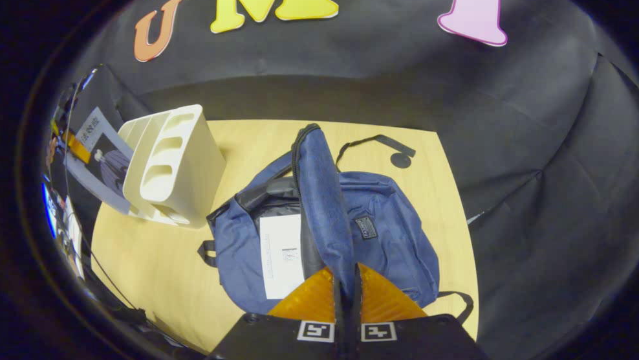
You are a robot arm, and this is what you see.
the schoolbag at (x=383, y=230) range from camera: 0.355 meters
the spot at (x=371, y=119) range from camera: 0.614 meters
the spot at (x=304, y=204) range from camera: 0.141 meters
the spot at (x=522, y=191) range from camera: 0.531 meters
